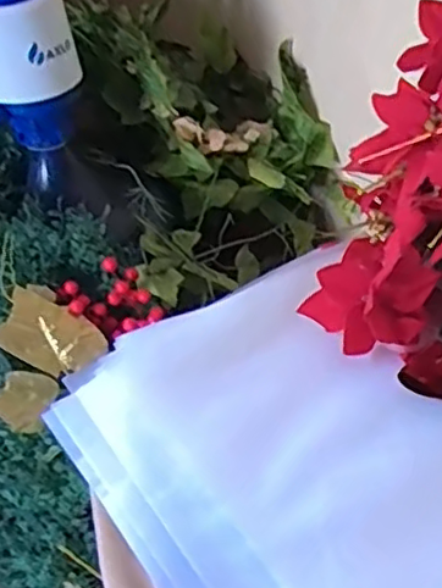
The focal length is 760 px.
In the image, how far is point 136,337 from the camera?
499 mm

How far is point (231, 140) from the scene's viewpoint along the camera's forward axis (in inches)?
44.49

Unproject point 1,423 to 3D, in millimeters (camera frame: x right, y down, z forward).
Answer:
(-238, 144, 843)

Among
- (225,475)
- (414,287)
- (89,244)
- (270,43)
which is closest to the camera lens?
(225,475)

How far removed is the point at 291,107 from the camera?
1.202 meters

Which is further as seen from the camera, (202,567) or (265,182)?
(265,182)

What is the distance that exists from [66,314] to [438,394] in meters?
0.524

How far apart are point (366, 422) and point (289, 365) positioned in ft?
0.213

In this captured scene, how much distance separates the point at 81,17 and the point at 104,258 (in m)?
0.348

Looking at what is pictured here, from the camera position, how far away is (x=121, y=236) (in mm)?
934

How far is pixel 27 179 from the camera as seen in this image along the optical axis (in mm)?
993

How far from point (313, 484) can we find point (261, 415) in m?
0.062

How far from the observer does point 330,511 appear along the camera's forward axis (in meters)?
0.394

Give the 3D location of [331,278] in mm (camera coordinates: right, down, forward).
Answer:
(74, -10, 502)

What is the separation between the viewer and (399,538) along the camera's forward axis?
1.241ft

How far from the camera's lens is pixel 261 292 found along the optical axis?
53.0 cm

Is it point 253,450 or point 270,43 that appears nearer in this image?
point 253,450

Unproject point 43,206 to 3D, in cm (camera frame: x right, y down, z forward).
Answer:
(-21.0, -10.1, 94.3)

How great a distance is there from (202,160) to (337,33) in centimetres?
25.0

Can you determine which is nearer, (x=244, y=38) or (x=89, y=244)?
(x=89, y=244)

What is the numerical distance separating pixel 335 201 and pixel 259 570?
849 millimetres

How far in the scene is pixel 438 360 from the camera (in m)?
0.464

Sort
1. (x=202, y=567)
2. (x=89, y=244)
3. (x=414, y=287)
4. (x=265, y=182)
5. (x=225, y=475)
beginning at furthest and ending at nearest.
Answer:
1. (x=265, y=182)
2. (x=89, y=244)
3. (x=414, y=287)
4. (x=225, y=475)
5. (x=202, y=567)
